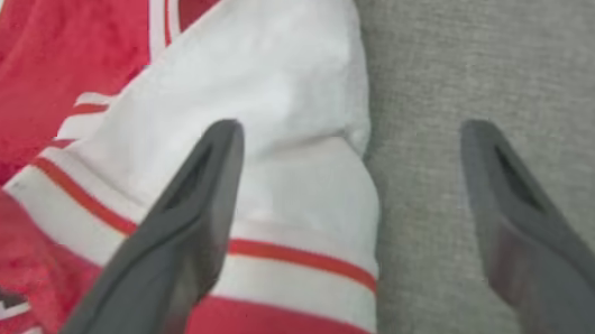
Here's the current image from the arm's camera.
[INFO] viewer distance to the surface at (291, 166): 131 mm.
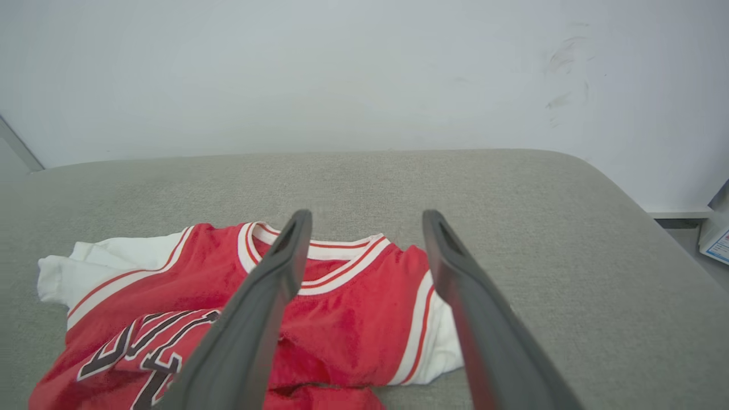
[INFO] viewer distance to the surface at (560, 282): 252 mm.
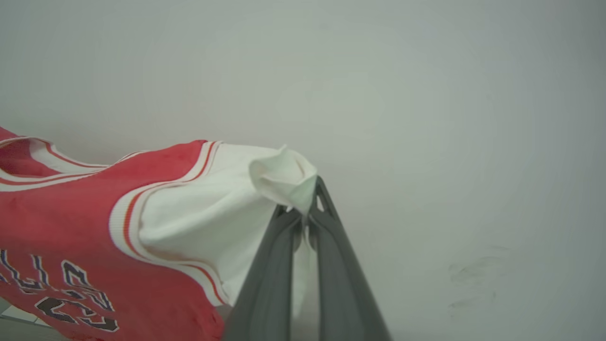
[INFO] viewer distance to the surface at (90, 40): 256 mm.
